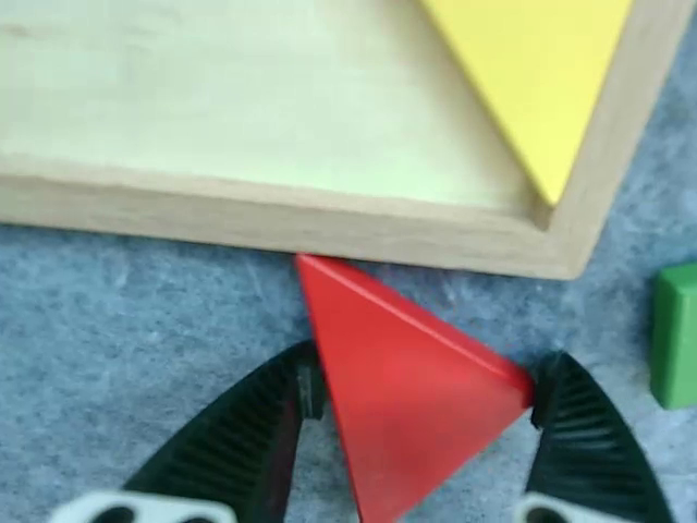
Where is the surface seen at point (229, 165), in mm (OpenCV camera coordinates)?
(-24, -18, 90)

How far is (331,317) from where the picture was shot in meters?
0.100

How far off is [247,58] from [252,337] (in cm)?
6.4

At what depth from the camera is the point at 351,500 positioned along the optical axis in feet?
0.489

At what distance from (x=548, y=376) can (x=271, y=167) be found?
0.073m

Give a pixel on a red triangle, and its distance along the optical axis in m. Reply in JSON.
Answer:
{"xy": [407, 387], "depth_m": 0.110}

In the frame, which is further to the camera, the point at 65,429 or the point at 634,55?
the point at 65,429

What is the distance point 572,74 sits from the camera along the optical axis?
0.257ft

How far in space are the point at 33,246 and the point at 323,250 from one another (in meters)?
0.060

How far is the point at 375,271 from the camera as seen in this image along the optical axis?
10.3cm

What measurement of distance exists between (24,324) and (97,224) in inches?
1.62

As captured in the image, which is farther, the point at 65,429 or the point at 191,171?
the point at 65,429

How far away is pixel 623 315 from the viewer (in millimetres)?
112

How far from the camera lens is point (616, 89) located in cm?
7.9

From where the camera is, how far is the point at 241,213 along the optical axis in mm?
90

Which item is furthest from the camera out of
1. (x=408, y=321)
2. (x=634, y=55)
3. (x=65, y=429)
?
(x=65, y=429)

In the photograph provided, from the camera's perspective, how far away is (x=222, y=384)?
4.94 inches

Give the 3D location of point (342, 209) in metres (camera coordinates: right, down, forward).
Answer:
(-0.004, -0.010, 0.090)
